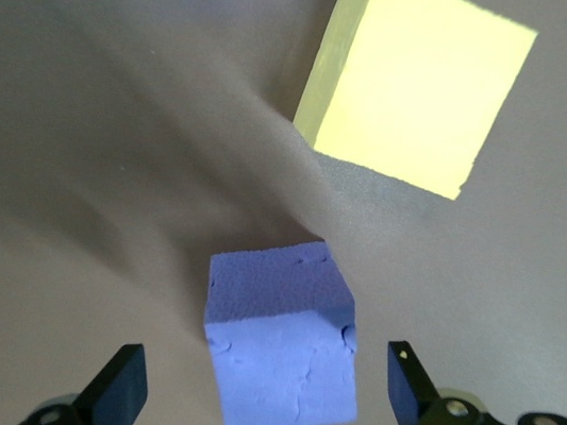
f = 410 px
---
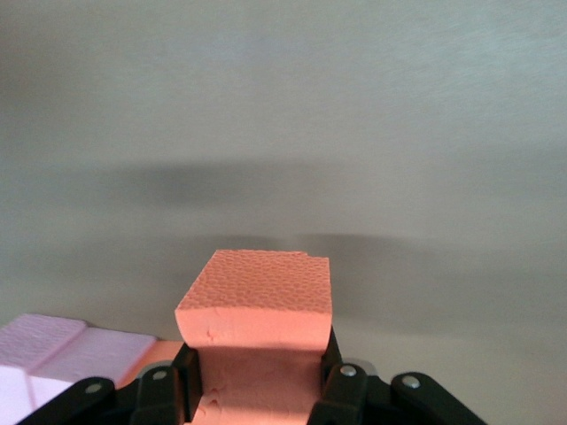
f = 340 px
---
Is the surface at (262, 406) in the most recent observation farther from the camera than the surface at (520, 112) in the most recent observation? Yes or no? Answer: no
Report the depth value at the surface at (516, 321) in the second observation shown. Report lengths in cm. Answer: The surface at (516, 321) in the second observation shown has a depth from the camera of 22.9 centimetres.
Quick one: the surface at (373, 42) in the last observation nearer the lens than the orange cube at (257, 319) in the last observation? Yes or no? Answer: no
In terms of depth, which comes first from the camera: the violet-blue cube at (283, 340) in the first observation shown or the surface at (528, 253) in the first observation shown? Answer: Looking at the violet-blue cube at (283, 340) in the first observation shown and the surface at (528, 253) in the first observation shown, what sits nearer the lens is the violet-blue cube at (283, 340) in the first observation shown.
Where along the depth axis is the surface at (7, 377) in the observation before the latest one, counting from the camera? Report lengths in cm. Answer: Looking through the camera, the surface at (7, 377) in the observation before the latest one is about 22.2 centimetres away.
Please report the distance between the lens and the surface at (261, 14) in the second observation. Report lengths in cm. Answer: The distance from the camera to the surface at (261, 14) in the second observation is 20.3 centimetres.
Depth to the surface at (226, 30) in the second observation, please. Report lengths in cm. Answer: From where the picture was taken, the surface at (226, 30) in the second observation is about 20.9 centimetres away.
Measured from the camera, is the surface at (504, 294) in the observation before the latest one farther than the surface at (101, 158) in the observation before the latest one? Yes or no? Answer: yes
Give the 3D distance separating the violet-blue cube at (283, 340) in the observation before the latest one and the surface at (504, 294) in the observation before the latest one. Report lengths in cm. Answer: The actual distance between the violet-blue cube at (283, 340) in the observation before the latest one and the surface at (504, 294) in the observation before the latest one is close to 15.1 centimetres.
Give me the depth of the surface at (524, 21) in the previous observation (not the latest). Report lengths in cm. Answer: The camera is separated from the surface at (524, 21) in the previous observation (not the latest) by 18.9 centimetres.
